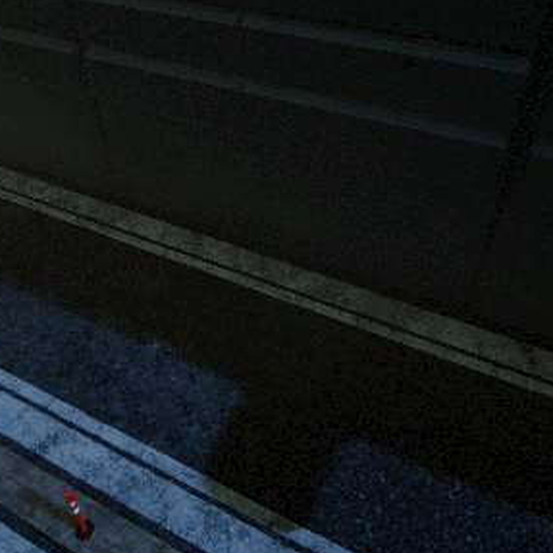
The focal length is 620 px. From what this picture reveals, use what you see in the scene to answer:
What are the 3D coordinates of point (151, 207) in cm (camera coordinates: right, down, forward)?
(-222, -125, 1060)

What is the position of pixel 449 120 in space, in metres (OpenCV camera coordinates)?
(1.92, -1.80, 7.09)

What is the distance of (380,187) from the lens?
8.32 m

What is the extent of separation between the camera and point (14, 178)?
1118cm

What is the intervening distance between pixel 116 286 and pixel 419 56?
18.3 ft

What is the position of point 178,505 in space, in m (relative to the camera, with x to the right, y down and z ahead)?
(-1.17, 2.55, 7.45)

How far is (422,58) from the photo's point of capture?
259 inches

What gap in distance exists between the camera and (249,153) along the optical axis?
8.78 metres

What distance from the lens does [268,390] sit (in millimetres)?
8461

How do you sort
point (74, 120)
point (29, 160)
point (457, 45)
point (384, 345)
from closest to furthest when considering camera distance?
point (457, 45)
point (384, 345)
point (74, 120)
point (29, 160)

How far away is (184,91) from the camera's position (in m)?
8.14

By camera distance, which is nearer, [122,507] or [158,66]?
[122,507]

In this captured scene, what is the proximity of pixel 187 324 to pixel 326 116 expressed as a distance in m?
3.61

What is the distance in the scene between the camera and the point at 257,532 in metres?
7.33

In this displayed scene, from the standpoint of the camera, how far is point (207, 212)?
398 inches

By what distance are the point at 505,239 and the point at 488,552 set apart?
136 inches

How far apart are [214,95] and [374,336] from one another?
399 centimetres

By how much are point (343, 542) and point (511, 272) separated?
3879 mm

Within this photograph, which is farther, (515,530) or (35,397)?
(35,397)

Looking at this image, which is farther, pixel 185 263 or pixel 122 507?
pixel 185 263

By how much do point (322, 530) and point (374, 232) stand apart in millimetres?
3809

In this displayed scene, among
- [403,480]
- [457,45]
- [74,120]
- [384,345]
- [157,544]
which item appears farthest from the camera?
[74,120]

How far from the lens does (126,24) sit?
25.2 feet
